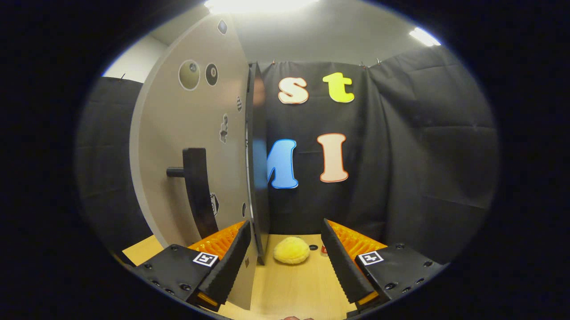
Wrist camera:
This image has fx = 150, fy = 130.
In camera coordinates, the fluffy yellow shoe at (291, 250) has a depth of 0.554 meters.
Depth comparison of pixel (379, 186) and pixel (369, 254): the farther is pixel (379, 186).
From the viewpoint of this photo, pixel (357, 206) is 0.822 meters away.
